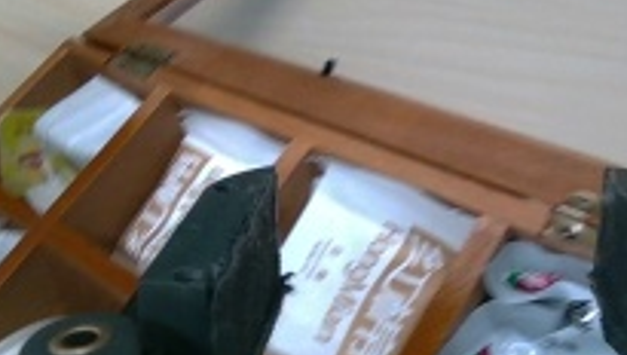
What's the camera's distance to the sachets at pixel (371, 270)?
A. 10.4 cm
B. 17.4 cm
B
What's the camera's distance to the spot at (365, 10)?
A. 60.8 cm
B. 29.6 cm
B
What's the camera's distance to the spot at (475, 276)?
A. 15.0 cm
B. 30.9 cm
A
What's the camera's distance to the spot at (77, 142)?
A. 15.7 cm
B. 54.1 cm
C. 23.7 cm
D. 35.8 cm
C
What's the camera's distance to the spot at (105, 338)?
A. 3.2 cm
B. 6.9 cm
B
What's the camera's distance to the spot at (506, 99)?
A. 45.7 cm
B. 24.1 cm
B
